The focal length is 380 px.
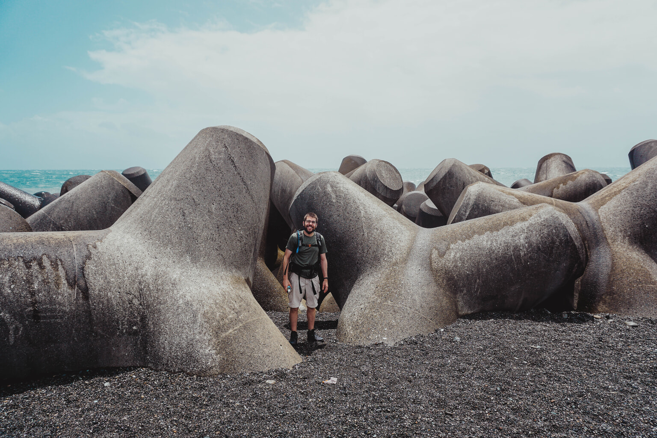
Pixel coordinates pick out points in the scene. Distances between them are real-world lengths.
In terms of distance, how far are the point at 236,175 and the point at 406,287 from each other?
2009 millimetres

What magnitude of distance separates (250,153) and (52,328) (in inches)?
85.3

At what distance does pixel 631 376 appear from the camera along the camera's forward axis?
8.50 feet

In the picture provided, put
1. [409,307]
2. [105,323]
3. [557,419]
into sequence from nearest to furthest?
[557,419]
[105,323]
[409,307]

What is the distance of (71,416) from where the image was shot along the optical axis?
2.25 meters

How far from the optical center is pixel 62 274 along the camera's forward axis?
2.67m

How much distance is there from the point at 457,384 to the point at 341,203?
2309 mm

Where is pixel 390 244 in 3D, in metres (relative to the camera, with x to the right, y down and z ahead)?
(0.68, 0.27, 4.11)

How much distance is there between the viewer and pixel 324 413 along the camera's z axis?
2.26 metres

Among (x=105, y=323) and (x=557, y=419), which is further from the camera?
(x=105, y=323)

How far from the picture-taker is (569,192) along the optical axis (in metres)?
6.32

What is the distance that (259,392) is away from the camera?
252 cm

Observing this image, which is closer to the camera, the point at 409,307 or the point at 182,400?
the point at 182,400

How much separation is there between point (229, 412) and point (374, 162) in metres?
6.77

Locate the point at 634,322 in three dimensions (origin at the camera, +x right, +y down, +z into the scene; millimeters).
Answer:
(2966, 1000, 3635)

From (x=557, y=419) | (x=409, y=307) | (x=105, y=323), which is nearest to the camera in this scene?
(x=557, y=419)

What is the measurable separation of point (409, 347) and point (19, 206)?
11.7 meters

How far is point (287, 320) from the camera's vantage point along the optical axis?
14.9 feet

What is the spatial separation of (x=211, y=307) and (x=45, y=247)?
4.09 ft

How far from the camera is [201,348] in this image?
9.13 feet

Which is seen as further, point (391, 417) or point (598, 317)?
point (598, 317)

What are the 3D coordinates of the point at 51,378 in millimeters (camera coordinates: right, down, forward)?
(-1931, 1113, 2623)

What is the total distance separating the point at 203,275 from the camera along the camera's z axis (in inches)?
123
